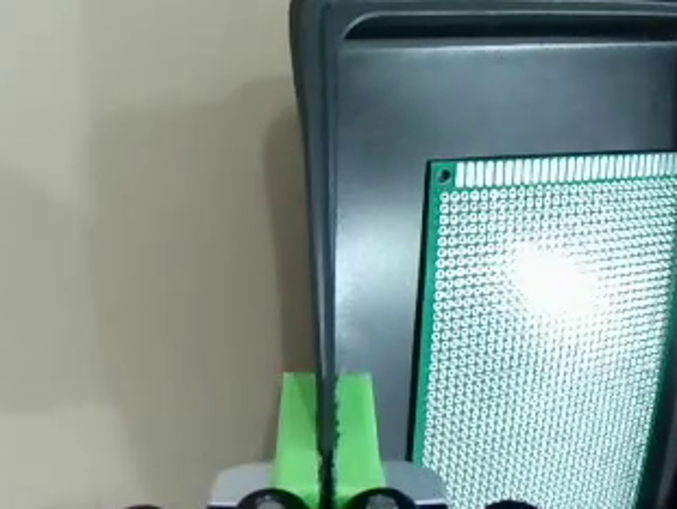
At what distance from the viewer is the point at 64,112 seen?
0.472ft

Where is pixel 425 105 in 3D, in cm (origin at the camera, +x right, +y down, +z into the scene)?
(1.8, -3.1, 16.0)

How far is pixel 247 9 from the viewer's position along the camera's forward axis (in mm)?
150

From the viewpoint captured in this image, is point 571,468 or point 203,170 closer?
point 203,170

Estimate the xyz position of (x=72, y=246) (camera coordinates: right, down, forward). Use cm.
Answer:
(-5.3, -0.1, 15.1)

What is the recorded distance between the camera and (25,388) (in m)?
0.155

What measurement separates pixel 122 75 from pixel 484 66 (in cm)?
7.5

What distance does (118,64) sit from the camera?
145 millimetres

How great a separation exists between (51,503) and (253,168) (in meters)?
0.088

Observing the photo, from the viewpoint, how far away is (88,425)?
162 mm

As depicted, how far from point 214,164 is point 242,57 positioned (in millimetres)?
22

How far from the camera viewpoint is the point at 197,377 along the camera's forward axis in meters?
0.168

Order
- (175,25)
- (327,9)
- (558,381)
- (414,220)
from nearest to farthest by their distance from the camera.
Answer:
(327,9) < (175,25) < (414,220) < (558,381)

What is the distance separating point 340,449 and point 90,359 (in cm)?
5.8

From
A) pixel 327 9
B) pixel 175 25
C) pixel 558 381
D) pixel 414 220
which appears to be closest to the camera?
pixel 327 9

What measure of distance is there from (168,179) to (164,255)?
1.6cm

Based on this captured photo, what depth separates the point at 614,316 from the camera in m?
0.192

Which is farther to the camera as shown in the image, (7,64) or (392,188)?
(392,188)

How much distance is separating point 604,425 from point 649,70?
0.309 feet

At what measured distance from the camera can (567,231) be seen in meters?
0.179

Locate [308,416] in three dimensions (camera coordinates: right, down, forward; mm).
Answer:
(-6, 30, 143)

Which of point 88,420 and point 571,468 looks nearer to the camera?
point 88,420

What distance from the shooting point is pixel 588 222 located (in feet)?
0.592
